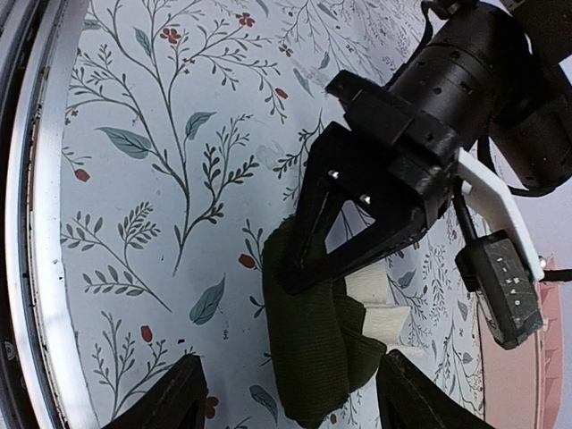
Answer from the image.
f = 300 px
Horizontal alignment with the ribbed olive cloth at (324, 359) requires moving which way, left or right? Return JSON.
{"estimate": "right"}
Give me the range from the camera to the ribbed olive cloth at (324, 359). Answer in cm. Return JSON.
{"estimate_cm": 14.6}
